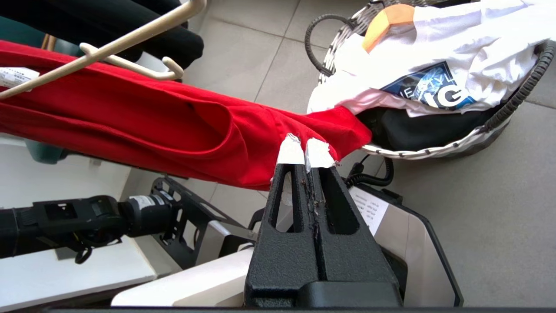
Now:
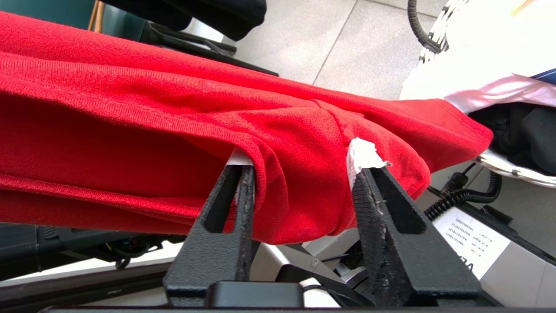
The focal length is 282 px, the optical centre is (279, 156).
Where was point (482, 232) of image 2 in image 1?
[372, 201]
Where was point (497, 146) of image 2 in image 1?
[374, 139]
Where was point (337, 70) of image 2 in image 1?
[270, 95]
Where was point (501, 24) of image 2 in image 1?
[363, 57]
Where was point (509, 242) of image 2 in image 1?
[388, 205]
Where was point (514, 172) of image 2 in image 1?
[377, 151]
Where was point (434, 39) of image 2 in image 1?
[326, 67]
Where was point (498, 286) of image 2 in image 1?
[384, 237]
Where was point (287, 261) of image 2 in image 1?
[229, 232]
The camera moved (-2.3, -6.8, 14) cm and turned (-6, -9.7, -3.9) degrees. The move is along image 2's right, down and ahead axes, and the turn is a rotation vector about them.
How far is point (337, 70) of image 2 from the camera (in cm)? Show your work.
Same point in image 1: (270, 95)
Lens distortion: small
With the camera's turn undone = (270, 95) rotated by (6, 9.7, 3.9) degrees = (324, 64)
Shift in x = 324 - 337 = -13 px
Pixels from centre = 324 - 279 = 45 px
Depth = (focal length * move right - pixels from centre * move ahead) / shift = (282 * (-2.3) - 45 * 14) / (-13) = (-648.6 - 630) / (-13) = -1278.6 / (-13) = 98.4 cm
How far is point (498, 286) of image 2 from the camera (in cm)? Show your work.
Same point in image 1: (384, 237)
Lens distortion: small
With the camera's turn undone = (384, 237) rotated by (6, 9.7, 3.9) degrees = (434, 220)
Shift in y = 220 - 286 = -66 px
Pixels from centre = 220 - 156 = 64 px
Depth = (focal length * move down - pixels from centre * move ahead) / shift = (282 * (-6.8) - 64 * 14) / (-66) = (-1917.6 - 896) / (-66) = -2813.6 / (-66) = 42.6 cm
